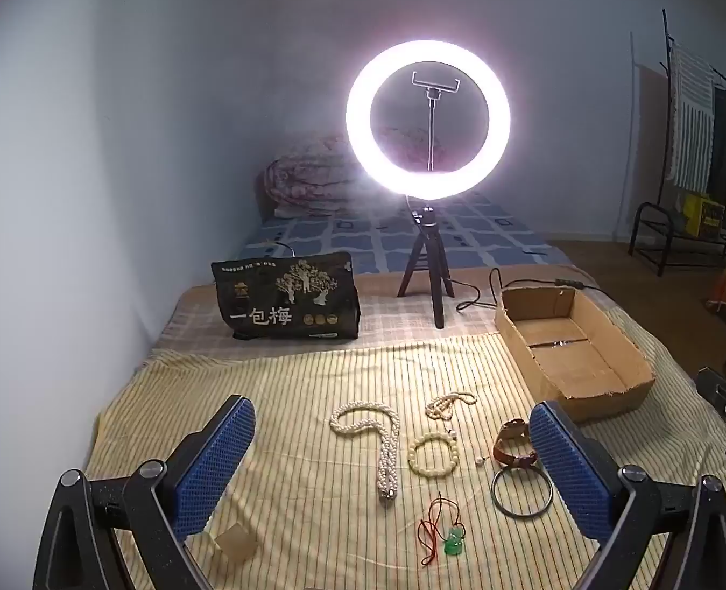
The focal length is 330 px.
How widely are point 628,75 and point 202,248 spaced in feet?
8.329

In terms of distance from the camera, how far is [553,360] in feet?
1.458

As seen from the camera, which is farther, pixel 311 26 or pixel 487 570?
pixel 311 26

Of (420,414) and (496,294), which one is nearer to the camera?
(420,414)

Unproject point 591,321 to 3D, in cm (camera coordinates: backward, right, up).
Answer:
(-47.1, 38.9, -4.2)

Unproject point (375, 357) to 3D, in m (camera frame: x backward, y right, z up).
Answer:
(-0.500, 0.018, -0.094)

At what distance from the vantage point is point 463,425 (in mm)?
371

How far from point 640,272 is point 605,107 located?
1.067 meters

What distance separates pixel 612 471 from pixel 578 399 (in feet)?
1.014

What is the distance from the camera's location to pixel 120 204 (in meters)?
0.462

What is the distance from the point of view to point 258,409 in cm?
41.8

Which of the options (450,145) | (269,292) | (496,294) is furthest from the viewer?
(496,294)

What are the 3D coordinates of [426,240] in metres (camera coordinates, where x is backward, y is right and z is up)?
(-0.553, 0.107, 0.093)

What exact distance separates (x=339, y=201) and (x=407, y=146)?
1.110 feet

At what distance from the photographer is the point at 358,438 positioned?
37.1 centimetres

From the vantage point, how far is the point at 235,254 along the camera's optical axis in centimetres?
101.4

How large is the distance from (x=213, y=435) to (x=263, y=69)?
1.653 metres

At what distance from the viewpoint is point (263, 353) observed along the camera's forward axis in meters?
0.525

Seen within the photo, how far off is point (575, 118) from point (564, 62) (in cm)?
36.9

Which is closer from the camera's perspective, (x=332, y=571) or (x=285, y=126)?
(x=332, y=571)

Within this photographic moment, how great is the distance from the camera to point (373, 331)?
0.568m

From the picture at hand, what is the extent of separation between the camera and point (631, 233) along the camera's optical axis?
179.4cm

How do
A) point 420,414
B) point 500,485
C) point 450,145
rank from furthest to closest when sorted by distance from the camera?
1. point 450,145
2. point 420,414
3. point 500,485
